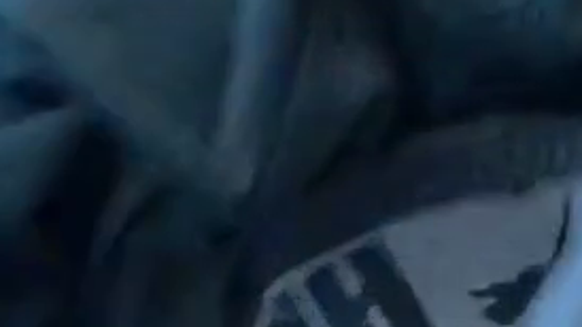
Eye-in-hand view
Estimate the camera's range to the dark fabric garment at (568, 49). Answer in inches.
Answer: approximately 4 in
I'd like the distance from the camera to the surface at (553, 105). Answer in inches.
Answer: approximately 4 in
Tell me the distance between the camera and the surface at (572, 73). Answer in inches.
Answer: approximately 4 in
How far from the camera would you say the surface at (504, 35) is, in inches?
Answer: approximately 4 in
